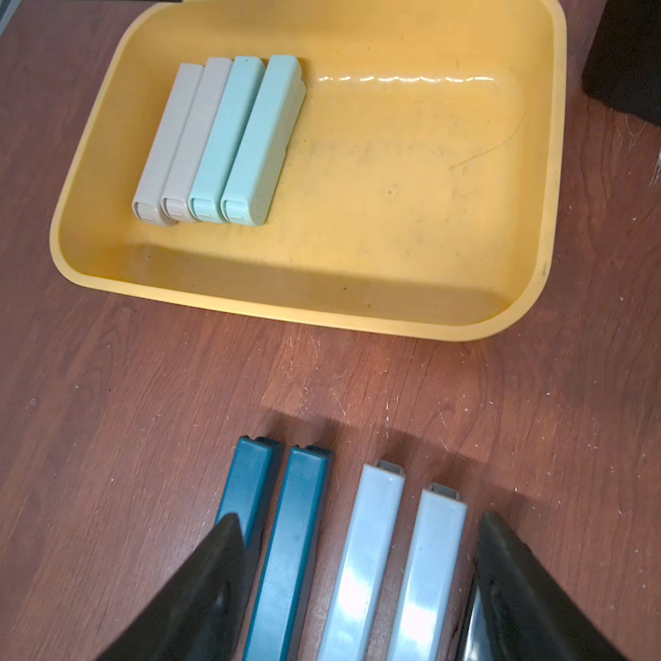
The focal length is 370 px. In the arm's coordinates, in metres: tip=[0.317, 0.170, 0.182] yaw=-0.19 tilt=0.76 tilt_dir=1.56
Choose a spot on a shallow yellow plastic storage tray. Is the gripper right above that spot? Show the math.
Shallow yellow plastic storage tray: at (404, 239)
Going straight down, the gripper lands at: (404, 482)
Error right in the image: about 0.001 m
Error up in the image: about 0.167 m
Image right, in the arm's axes = (cos(yaw), sin(yaw)) = (cos(-0.19), sin(-0.19)) = (0.982, -0.189)
Image up, in the arm's axes = (-sin(yaw), cos(yaw)) = (0.189, 0.982)
Move = error right * image right + error up * image up = 0.001 * (0.982, -0.189) + 0.167 * (0.189, 0.982) = (0.033, 0.164) m
Goal = tip + move = (0.317, 0.170) + (0.033, 0.164) = (0.350, 0.334) m
Distance to move = sqrt(0.033^2 + 0.164^2) = 0.167 m
Lined up (within 0.02 m)? 0.167 >= 0.02, so no
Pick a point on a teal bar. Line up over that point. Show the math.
Teal bar: at (283, 593)
Going straight down, the gripper lands at: (404, 482)
Error right in the image: about -0.076 m
Error up in the image: about -0.061 m
Image right, in the arm's axes = (cos(yaw), sin(yaw)) = (cos(-0.19), sin(-0.19)) = (0.982, -0.189)
Image up, in the arm's axes = (-sin(yaw), cos(yaw)) = (0.189, 0.982)
Move = error right * image right + error up * image up = -0.076 * (0.982, -0.189) + (-0.061) * (0.189, 0.982) = (-0.086, -0.046) m
Goal = tip + move = (0.317, 0.170) + (-0.086, -0.046) = (0.231, 0.124) m
Distance to move = sqrt((-0.086)^2 + (-0.046)^2) = 0.098 m
Lined up before moving (within 0.02 m)? 0.098 >= 0.02, so no
